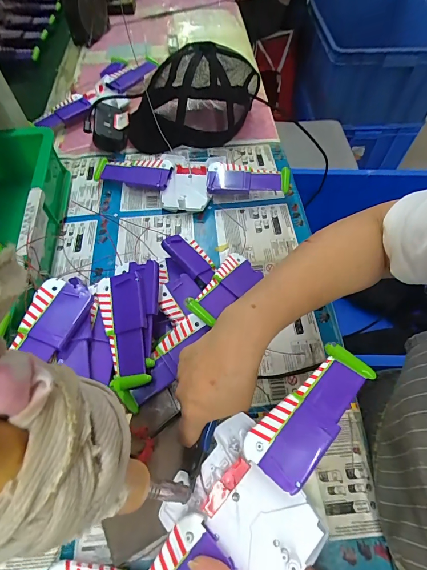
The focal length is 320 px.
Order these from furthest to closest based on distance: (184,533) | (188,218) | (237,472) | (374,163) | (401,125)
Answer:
(374,163) > (401,125) > (188,218) > (237,472) > (184,533)

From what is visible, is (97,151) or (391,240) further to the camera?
(97,151)

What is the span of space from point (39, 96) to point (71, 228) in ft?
1.758

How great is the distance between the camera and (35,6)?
78.2cm

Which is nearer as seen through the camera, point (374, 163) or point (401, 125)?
point (401, 125)

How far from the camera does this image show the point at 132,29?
0.761 meters

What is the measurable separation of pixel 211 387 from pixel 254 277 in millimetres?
170

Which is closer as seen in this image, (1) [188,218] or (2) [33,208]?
(2) [33,208]

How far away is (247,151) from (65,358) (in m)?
0.424

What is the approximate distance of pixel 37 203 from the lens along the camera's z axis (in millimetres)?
384

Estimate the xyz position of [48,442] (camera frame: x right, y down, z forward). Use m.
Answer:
(-0.044, 0.042, 0.086)

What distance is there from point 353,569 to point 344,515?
0.038m

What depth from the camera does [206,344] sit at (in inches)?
11.21

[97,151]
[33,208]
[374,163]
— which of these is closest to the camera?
[33,208]

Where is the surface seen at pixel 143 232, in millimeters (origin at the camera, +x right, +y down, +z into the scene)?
(-97, -73, 446)

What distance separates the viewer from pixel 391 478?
267 mm

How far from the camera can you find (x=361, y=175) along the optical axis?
77.2 cm

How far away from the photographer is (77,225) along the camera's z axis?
1.541 feet

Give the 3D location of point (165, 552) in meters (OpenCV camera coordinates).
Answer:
(-0.036, 0.200, 0.240)

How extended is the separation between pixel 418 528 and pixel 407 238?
221mm

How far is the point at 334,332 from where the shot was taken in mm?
390

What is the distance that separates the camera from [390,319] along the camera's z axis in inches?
32.47

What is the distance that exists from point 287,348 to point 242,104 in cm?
45.0
